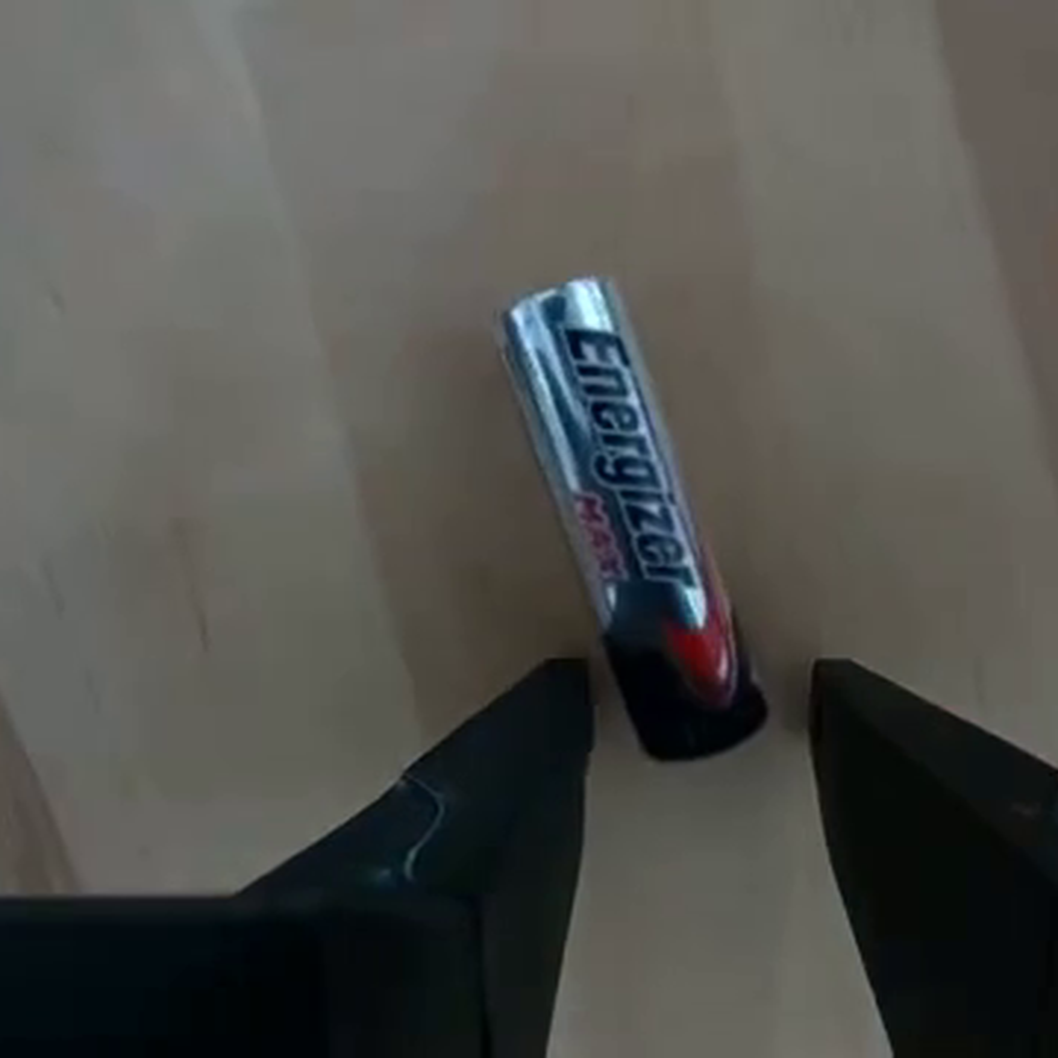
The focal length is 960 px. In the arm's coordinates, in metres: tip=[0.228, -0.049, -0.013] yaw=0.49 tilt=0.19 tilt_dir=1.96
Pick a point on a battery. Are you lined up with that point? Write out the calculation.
Battery: at (568, 339)
Going straight down, the gripper lands at: (691, 697)
Offset right in the picture ≈ -0.014 m
Offset up in the picture ≈ 0.040 m
Picture right, in the arm's axes = (cos(yaw), sin(yaw)) = (cos(0.49), sin(0.49)) = (0.882, 0.471)
Picture up, in the arm's axes = (-sin(yaw), cos(yaw)) = (-0.471, 0.882)
Move = offset right × picture right + offset up × picture up = -0.014 × (0.882, 0.471) + 0.040 × (-0.471, 0.882) = (-0.031, 0.029) m
Goal = tip + move = (0.228, -0.049) + (-0.031, 0.029) = (0.197, -0.020) m
Length of the move = √((-0.031)² + 0.029²) = 0.042 m
Lined up (within 0.02 m)? 0.042 ≥ 0.02, so no
